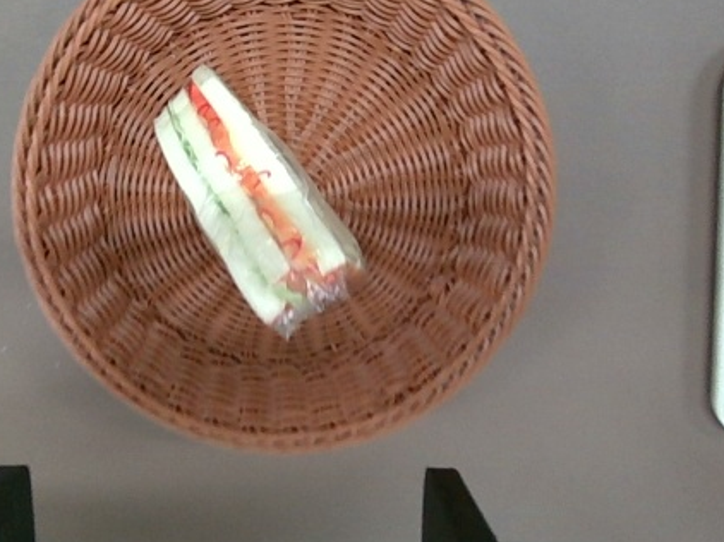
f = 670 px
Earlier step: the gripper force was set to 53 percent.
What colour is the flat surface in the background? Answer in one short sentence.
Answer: The surface is grey.
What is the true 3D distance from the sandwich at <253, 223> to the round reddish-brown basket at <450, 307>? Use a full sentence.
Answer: The distance from the sandwich at <253, 223> to the round reddish-brown basket at <450, 307> is 153mm.
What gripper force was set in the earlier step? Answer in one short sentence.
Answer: The gripper force was set to 53 percent.
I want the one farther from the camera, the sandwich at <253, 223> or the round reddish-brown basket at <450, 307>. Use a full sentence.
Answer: Out of the sandwich at <253, 223> and the round reddish-brown basket at <450, 307>, the one further from the camera is the round reddish-brown basket.
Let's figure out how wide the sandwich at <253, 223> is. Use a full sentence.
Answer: Measured across, the sandwich at <253, 223> comes to 54mm.
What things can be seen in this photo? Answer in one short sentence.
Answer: There is a wrapped sandwich in a round woven basket, part of a pale-edged object at the right, and two dark gripper tips at the bottom.
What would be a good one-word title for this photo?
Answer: Sandwich
